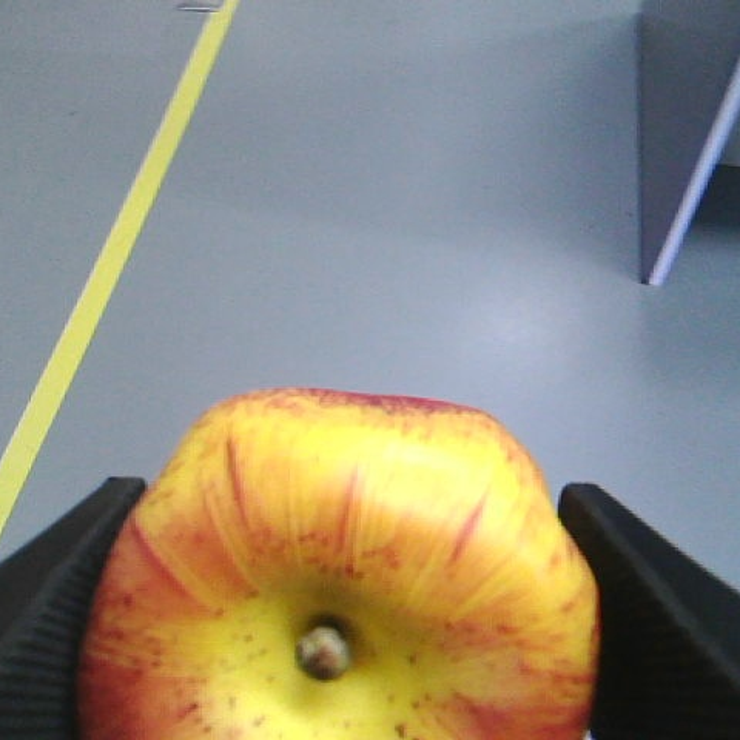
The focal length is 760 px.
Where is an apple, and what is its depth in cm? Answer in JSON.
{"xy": [343, 563], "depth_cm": 9.4}
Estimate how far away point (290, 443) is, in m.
0.100
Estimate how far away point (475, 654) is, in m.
0.094
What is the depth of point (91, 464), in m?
1.285
